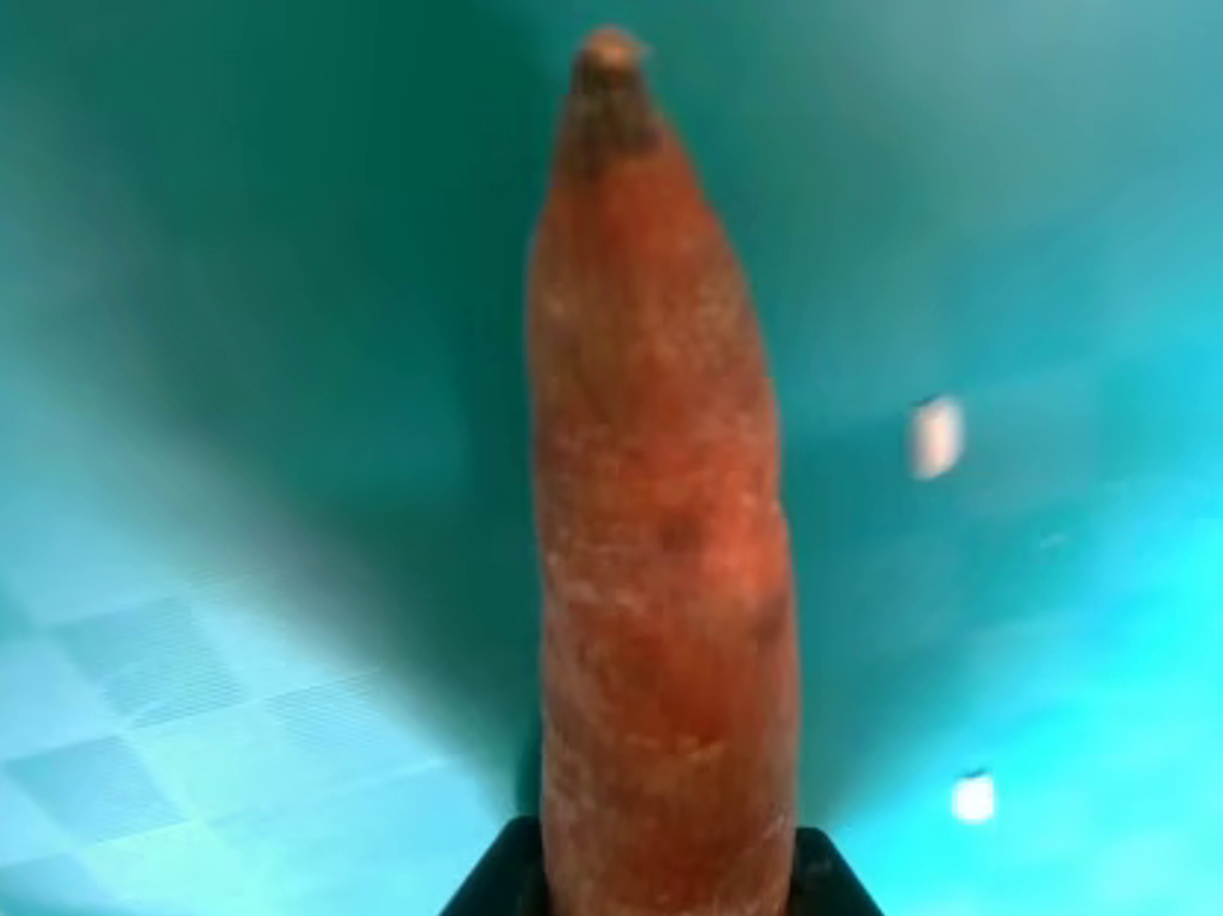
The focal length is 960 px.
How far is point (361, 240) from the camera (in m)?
0.07
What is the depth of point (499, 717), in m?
0.09
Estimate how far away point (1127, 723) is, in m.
0.10
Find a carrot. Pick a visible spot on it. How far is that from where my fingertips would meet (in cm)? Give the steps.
Where the fingertips would meet: at (658, 873), depth ≈ 9.5 cm
Carrot: at (673, 667), depth ≈ 7.0 cm
Forward = object depth - fingertip depth = 7.0 - 9.5 = -2.5 cm
Right of the fingertips ≈ 0.1 cm
Down from the fingertips ≈ -2.4 cm
Distance = √(forward² + right² + down²) = √((-2.5)² + 0.1² + (-2.4)²) = 3.5 cm
